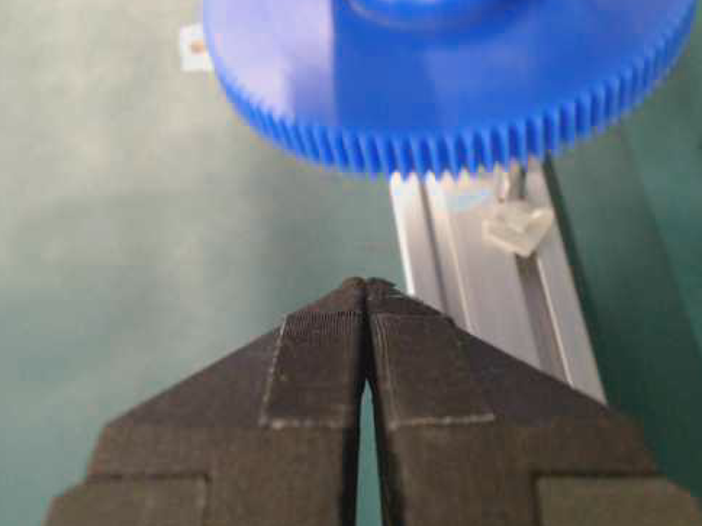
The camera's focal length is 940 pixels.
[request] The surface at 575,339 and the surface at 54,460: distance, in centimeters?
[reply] 19.8 cm
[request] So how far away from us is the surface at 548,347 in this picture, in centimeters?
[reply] 33.8 cm
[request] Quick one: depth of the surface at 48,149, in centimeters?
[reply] 43.5 cm
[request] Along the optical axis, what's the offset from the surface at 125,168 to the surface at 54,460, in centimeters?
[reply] -6.9 cm
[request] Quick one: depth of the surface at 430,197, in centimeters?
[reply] 37.4 cm
